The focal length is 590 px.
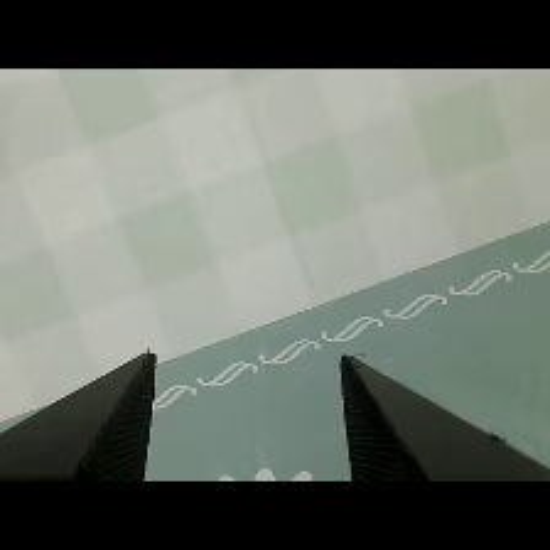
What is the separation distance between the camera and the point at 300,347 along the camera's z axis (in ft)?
1.00

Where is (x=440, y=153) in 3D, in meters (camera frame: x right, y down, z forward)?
(0.091, -0.064, 0.289)

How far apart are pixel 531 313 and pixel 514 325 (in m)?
0.01

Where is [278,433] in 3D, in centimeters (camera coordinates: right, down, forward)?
(1.2, 7.9, 31.2)

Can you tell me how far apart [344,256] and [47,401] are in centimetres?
17.2

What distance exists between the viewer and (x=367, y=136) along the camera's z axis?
0.944 feet

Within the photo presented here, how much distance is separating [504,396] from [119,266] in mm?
211

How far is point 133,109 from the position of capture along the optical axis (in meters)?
0.28

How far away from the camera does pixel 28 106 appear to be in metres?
0.28

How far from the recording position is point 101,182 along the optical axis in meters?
0.29

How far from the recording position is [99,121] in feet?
0.94

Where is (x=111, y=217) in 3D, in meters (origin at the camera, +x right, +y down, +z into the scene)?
(-0.072, -0.033, 0.293)

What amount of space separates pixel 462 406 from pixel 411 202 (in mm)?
111

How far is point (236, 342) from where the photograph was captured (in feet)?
1.00

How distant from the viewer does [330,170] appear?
0.29 metres

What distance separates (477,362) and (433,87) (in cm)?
14.1

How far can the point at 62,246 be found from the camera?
0.970ft

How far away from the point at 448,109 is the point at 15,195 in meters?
0.22
